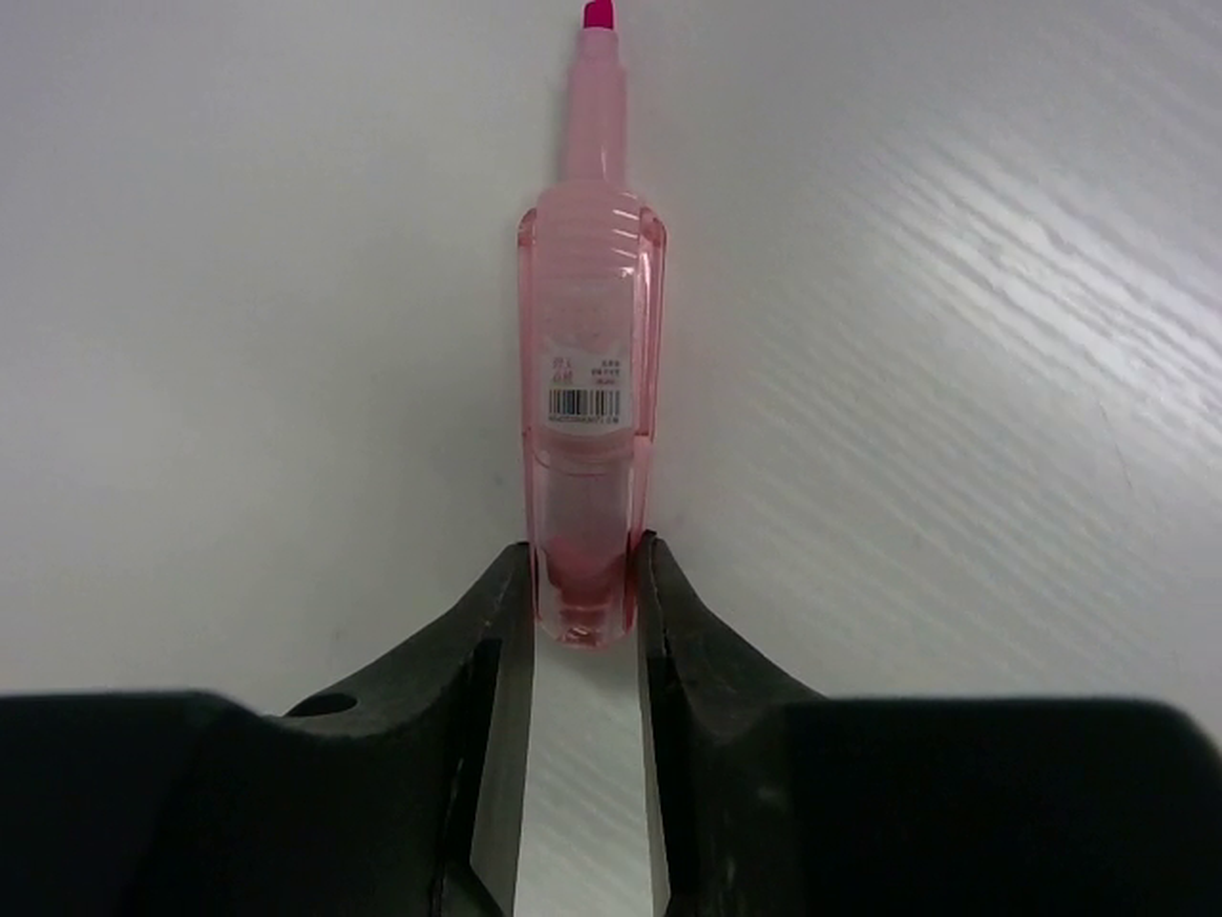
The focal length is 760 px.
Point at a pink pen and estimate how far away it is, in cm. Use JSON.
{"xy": [592, 243], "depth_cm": 13.1}
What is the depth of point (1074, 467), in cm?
13.4
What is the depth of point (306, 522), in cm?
16.1
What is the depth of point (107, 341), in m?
0.16
